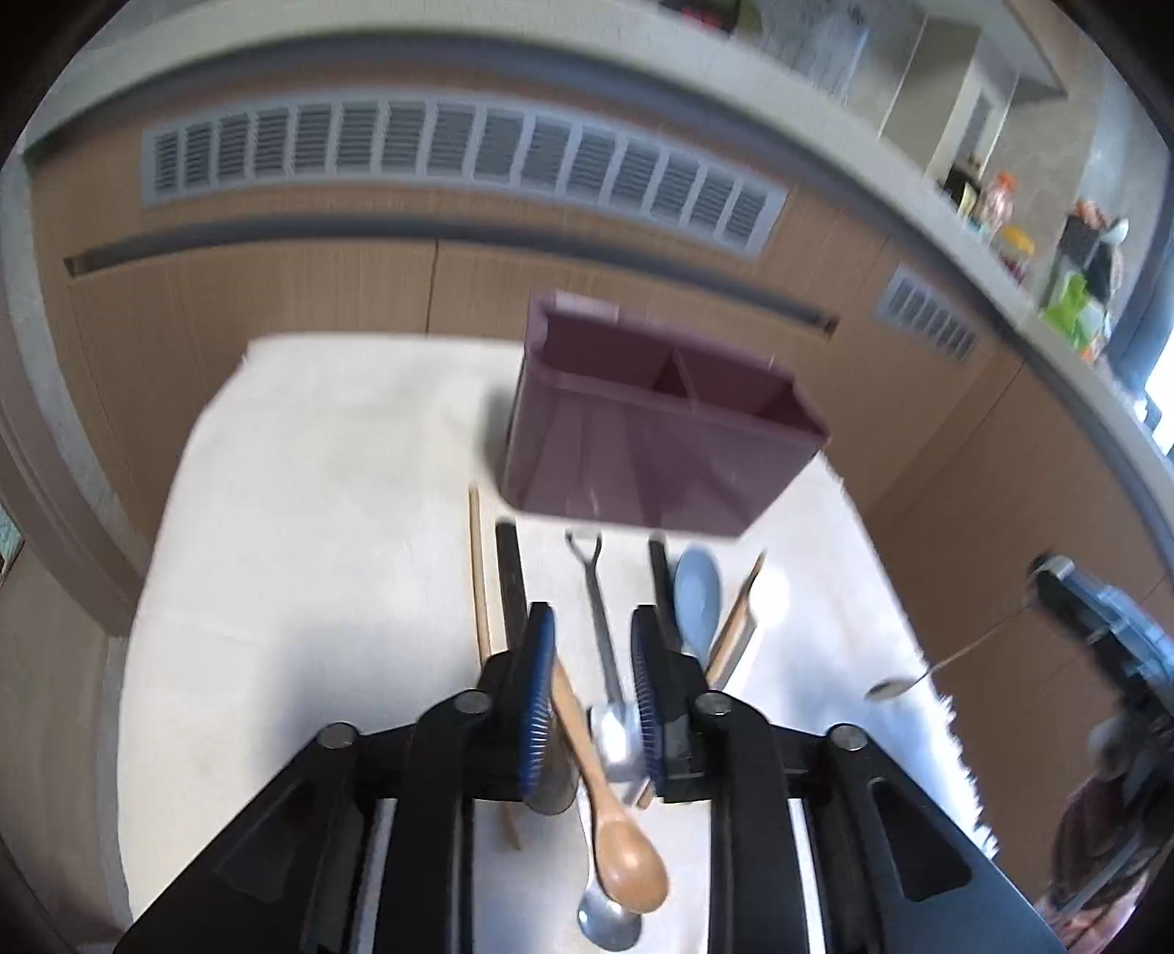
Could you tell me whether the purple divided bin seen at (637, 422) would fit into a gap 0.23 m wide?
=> yes
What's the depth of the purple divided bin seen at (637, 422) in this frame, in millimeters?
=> about 217 mm
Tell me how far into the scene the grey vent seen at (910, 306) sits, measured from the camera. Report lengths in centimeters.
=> about 43.1 cm
